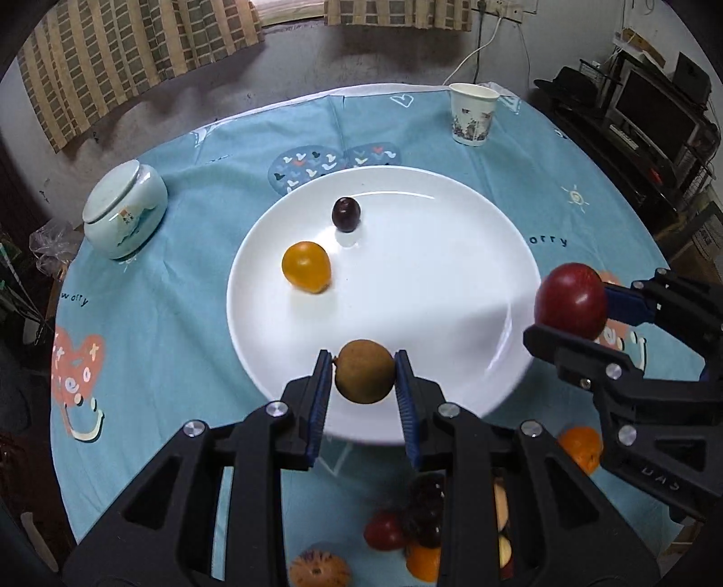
1. Under the rule 'ignore the paper cup unless it is the nearer of it and the brown fruit at (x=365, y=365) to the lens', is the paper cup ignored?
yes
2. Suppose someone insists the brown fruit at (x=365, y=365) is not farther from the camera than the paper cup. Are they wrong or right?
right
